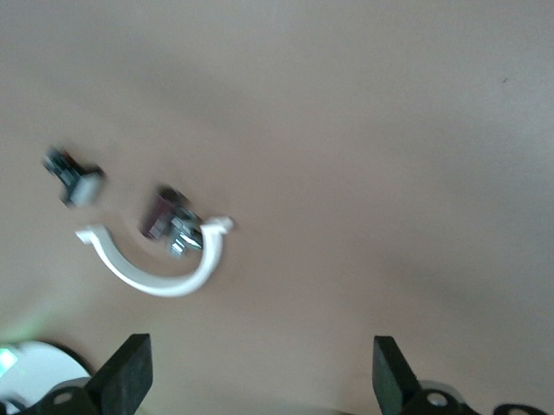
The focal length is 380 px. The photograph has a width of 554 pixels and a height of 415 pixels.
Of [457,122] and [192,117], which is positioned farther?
[192,117]

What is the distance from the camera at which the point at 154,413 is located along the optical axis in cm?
61.5

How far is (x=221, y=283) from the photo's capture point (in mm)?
480

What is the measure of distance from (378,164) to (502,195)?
4.86 inches

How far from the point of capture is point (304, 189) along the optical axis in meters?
0.404

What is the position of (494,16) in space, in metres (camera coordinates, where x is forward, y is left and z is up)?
(0.307, -0.180, 0.158)

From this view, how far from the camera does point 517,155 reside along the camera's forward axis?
1.131 feet

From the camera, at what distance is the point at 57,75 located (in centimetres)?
41.4

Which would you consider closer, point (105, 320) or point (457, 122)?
point (457, 122)

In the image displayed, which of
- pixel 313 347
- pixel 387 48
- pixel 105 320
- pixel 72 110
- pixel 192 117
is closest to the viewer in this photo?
pixel 387 48

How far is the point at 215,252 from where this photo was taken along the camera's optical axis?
443mm

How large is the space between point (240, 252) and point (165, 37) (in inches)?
9.62

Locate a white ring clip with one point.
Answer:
[164, 287]

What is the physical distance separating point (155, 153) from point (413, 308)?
1.133ft

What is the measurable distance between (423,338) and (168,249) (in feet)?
1.083

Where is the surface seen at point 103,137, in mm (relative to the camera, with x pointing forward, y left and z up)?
(433, 197, 80)

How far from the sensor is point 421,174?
37.1 centimetres

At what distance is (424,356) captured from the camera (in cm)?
45.7
